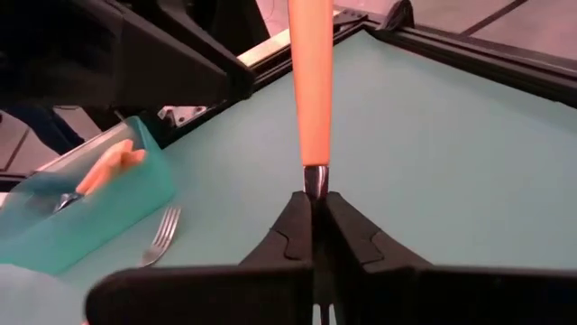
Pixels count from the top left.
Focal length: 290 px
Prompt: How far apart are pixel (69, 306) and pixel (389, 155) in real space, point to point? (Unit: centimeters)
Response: I'd say 35.3 cm.

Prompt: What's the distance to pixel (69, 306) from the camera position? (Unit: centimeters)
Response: It's about 29.1 cm away.

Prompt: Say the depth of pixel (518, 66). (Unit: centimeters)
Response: Depth: 28.0 cm.

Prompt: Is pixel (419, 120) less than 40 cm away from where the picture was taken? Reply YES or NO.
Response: YES

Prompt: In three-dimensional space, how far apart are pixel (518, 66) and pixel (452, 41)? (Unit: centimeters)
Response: I'd say 9.1 cm.

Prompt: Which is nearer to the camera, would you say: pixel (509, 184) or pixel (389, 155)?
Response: Looks like pixel (509, 184).

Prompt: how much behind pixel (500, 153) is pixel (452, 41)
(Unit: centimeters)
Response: Roughly 10.9 cm.

